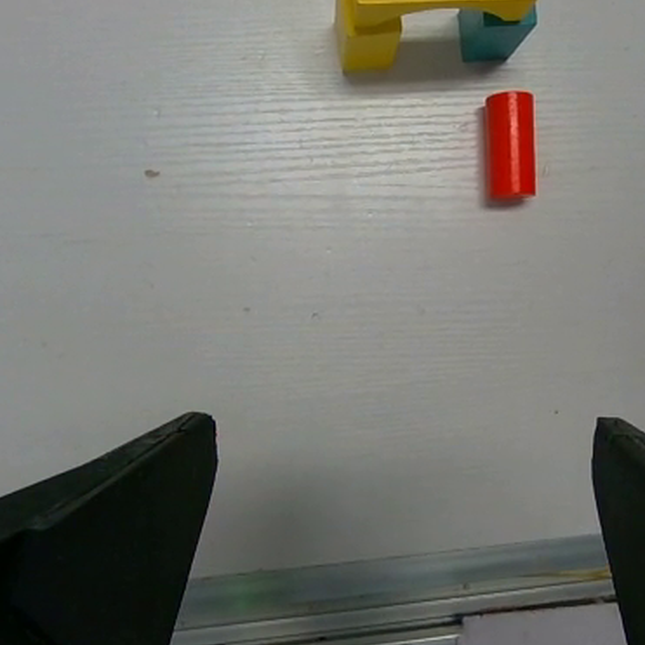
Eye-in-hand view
Q: Is the cylinder less than 4.7 cm in width?
A: yes
Q: Which lateral direction should the cylinder be displaced in so that it is horizontally centred in the frame, the camera remaining stationary?
A: left
